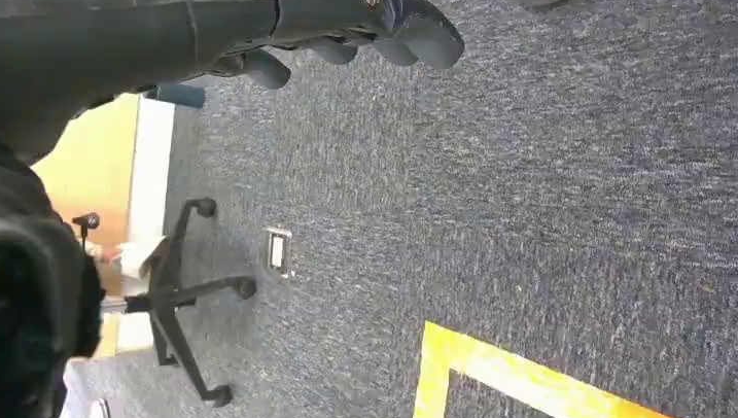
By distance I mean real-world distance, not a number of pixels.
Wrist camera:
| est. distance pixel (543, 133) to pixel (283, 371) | 83.0 centimeters |
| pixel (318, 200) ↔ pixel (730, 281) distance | 72.2 centimeters |
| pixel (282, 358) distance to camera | 110.9 centimeters |
